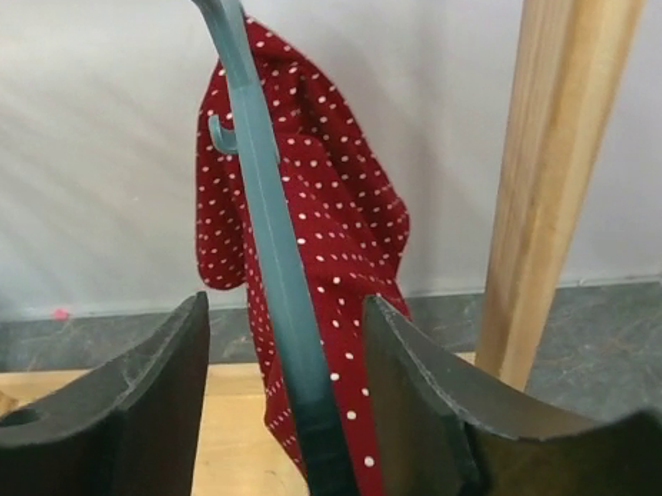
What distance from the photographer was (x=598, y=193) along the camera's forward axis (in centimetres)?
56.1

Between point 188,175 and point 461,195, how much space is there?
0.887 ft

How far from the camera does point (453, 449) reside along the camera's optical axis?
70mm

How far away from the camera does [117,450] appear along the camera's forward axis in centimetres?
6.9

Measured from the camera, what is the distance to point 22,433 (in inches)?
2.45

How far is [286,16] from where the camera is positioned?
40.2cm

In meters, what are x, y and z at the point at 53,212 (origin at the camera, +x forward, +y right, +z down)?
(0.582, -0.300, -0.039)

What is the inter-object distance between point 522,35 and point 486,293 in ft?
0.500

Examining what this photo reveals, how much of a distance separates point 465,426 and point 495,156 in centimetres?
48.1

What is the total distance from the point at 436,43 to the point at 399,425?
0.376m

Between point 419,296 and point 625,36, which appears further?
point 419,296

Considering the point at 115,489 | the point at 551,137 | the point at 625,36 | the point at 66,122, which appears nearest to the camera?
the point at 115,489

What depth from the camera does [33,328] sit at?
73.1cm

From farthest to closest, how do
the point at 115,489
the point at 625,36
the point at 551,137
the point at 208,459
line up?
the point at 208,459 → the point at 551,137 → the point at 625,36 → the point at 115,489

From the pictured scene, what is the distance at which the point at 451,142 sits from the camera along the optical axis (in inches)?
19.87

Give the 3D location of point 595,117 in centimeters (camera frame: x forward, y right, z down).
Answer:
(16.4, 7.6, -3.8)

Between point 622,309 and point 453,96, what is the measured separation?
1.139 feet

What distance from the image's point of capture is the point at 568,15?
0.144 metres

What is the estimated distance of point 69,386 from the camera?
0.281 ft

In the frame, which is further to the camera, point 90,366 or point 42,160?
point 90,366

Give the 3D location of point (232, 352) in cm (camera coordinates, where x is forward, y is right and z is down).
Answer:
(67.3, -12.0, 12.6)

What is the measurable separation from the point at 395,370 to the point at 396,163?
0.435m

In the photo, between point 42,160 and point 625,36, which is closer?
point 625,36
